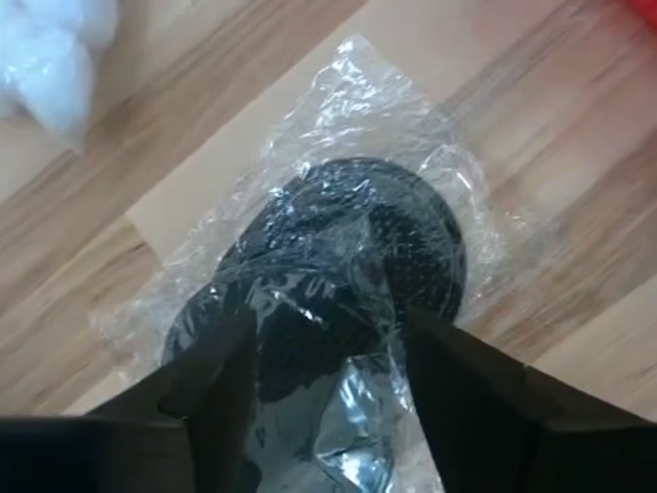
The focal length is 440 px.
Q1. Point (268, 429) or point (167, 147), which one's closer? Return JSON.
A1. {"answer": "point (268, 429)"}

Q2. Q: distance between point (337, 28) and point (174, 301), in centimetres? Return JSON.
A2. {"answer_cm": 11.8}

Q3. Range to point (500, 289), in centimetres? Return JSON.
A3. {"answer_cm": 16.1}

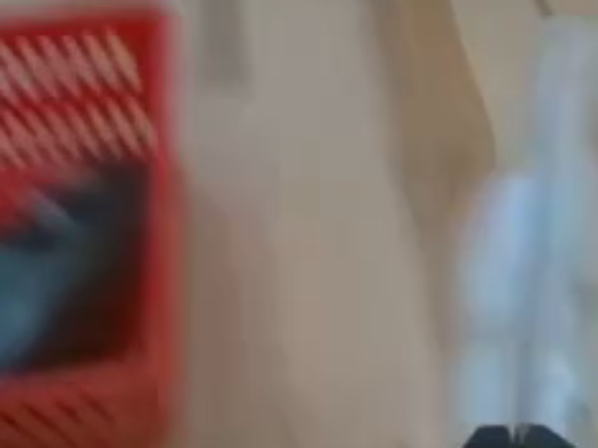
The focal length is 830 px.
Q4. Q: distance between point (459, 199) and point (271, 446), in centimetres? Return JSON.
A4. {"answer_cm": 11.4}

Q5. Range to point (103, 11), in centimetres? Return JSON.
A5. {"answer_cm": 29.5}

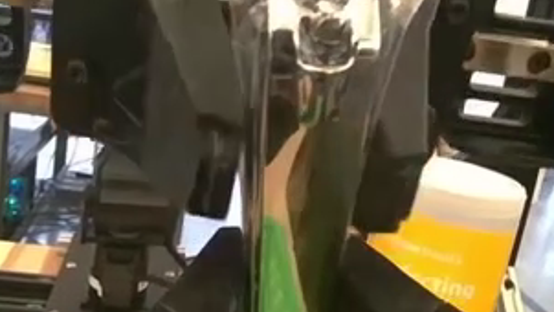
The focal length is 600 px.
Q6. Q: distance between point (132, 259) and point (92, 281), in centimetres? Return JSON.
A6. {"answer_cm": 4.8}

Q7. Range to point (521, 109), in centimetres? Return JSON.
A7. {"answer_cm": 17.2}

